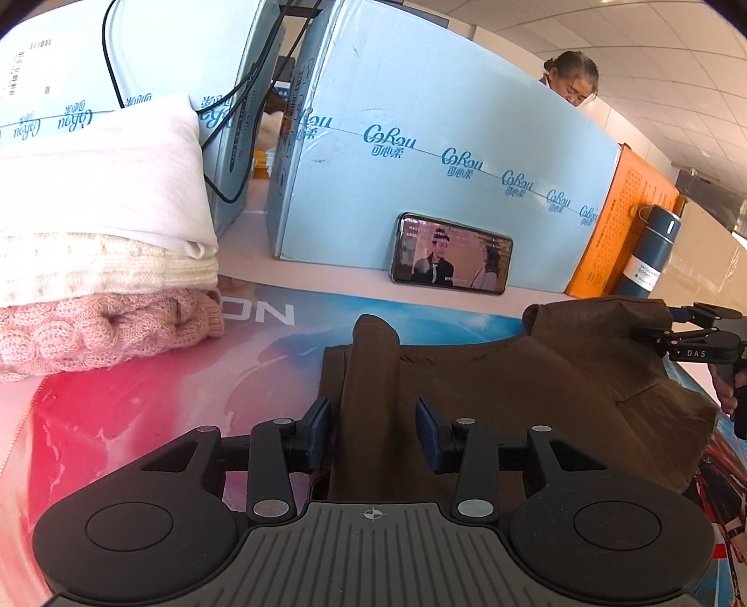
Between the person at (574, 79) and the propped phone at (450, 254), the object deeper in the scene is the person.
From the image, the width of the propped phone at (450, 254) is estimated at 7.2 cm.
Straight-line distance, the printed table mat at (139, 411) to the propped phone at (450, 254): 32.8 cm.
